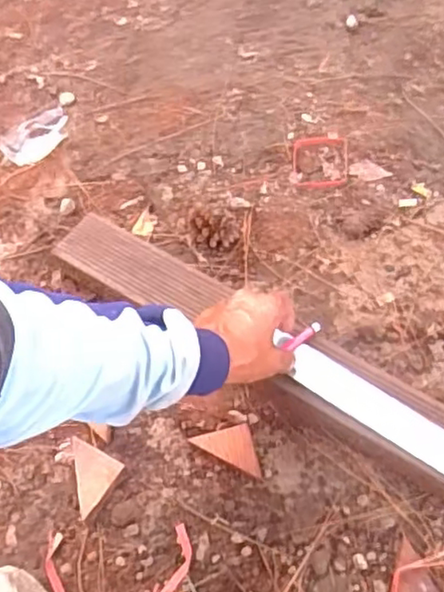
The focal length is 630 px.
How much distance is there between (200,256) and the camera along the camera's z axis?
29.68 inches

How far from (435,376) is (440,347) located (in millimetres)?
36

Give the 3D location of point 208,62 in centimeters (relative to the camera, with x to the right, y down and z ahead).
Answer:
(-1.6, -32.8, 94.1)

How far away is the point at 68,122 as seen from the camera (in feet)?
2.94

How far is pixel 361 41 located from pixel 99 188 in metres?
0.43

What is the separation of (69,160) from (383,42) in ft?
1.53

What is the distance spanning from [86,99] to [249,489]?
60.6cm

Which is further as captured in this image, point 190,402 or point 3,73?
point 3,73

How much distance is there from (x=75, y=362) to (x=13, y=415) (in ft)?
0.15

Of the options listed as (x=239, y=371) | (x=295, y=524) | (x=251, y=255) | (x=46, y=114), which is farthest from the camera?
(x=46, y=114)

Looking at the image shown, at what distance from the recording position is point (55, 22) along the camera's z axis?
1044 millimetres

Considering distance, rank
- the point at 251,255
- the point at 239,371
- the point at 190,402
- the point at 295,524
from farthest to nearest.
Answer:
the point at 251,255, the point at 190,402, the point at 295,524, the point at 239,371

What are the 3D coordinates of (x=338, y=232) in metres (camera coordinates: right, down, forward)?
(0.138, -0.072, 0.739)

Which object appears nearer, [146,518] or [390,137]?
[146,518]

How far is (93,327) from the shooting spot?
0.40 m

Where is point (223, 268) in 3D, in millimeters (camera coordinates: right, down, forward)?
(4, -29, 736)

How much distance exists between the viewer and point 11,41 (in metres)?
1.02

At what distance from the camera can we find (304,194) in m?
0.79

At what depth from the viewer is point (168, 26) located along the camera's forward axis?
1005 millimetres

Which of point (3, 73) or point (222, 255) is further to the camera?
point (3, 73)

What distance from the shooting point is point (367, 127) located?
82.7cm

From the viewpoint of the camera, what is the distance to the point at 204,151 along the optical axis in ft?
2.76

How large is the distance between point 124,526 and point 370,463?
23.5 centimetres
